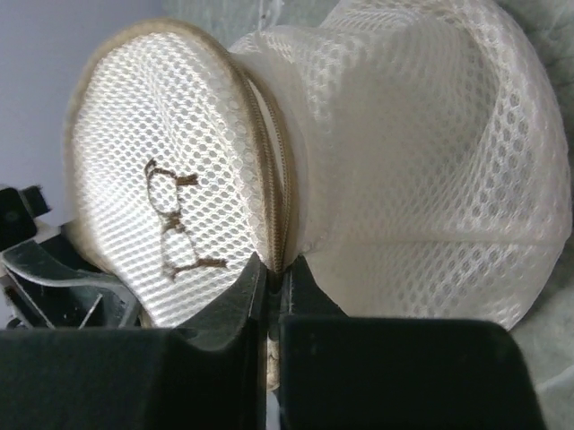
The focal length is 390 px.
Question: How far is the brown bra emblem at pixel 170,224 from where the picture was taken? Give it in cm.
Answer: Looks like 17.4 cm.

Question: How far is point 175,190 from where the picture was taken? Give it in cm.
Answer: Looks like 16.5 cm.

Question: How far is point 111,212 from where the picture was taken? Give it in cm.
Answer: Looks like 20.4 cm.

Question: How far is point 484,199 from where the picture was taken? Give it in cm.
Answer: Looks like 12.5 cm.

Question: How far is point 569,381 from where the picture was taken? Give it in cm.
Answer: Looks like 13.0 cm.

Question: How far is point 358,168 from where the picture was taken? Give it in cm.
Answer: Looks like 14.1 cm.

